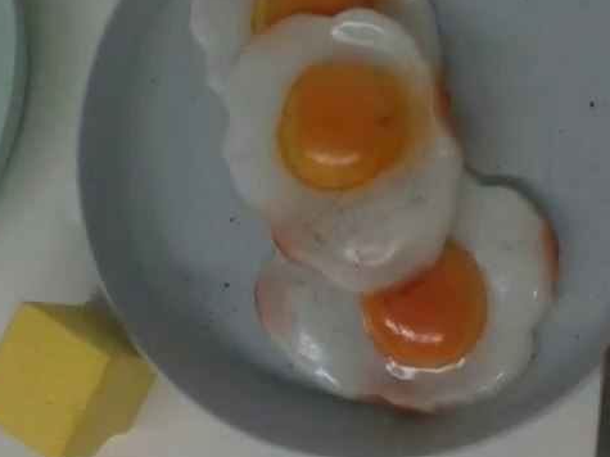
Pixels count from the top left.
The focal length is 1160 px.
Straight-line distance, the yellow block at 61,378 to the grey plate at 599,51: 17.9 cm.
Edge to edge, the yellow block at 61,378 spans 4.8 cm.
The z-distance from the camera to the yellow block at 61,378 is 33.4 cm.
